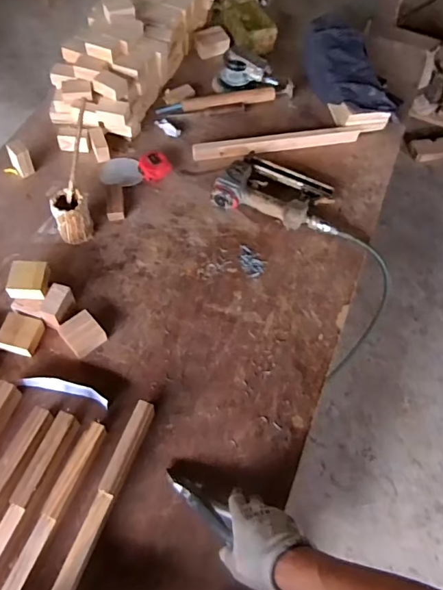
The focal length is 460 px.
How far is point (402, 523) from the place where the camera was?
1367 millimetres

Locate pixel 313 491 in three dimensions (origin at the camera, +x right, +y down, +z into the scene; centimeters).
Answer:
(28.8, 61.4, 140.4)

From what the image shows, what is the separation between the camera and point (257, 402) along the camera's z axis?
770 mm

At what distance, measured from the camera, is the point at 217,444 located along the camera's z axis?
727 millimetres

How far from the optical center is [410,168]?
6.822ft

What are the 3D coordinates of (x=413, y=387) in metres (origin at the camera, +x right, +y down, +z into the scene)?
(0.667, 0.322, 1.604)

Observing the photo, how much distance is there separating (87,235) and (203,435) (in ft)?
1.505

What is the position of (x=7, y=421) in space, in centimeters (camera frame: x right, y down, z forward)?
(-35.3, 21.0, 72.3)

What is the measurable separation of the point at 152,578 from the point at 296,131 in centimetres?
99.3

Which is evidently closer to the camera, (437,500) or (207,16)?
(207,16)

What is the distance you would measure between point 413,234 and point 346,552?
129.1 cm

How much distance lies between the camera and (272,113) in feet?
3.786

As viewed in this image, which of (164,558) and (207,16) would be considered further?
(207,16)

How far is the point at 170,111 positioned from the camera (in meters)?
1.092

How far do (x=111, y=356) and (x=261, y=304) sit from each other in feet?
0.973

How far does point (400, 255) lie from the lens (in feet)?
6.494

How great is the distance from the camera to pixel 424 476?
1.447m

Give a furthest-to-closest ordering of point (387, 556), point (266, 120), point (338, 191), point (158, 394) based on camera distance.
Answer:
point (387, 556)
point (266, 120)
point (338, 191)
point (158, 394)

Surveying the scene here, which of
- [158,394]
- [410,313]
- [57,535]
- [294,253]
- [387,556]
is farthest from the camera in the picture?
[410,313]

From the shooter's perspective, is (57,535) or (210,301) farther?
(210,301)

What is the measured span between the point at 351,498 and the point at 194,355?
2.966ft

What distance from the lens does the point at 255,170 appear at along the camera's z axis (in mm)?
1010

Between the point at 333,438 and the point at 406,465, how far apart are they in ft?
0.788
